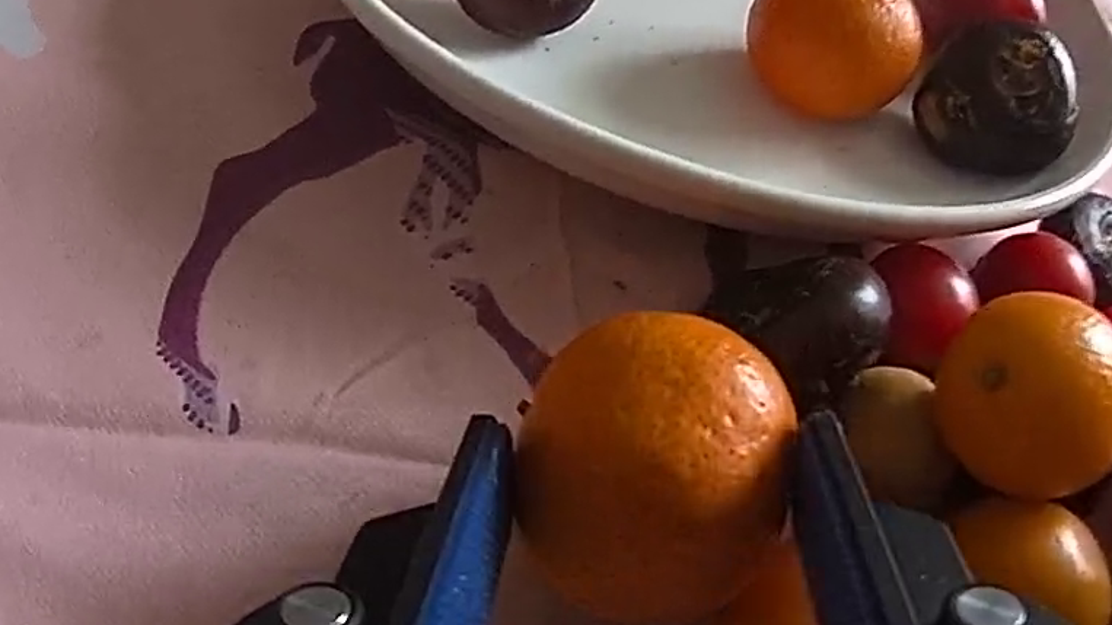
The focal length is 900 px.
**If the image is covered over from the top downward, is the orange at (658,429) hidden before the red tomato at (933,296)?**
No.

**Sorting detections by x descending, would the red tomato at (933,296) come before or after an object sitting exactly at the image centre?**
Before.

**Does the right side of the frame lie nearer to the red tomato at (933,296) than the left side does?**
Yes.

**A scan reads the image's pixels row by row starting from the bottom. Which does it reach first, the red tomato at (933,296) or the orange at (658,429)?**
The orange.

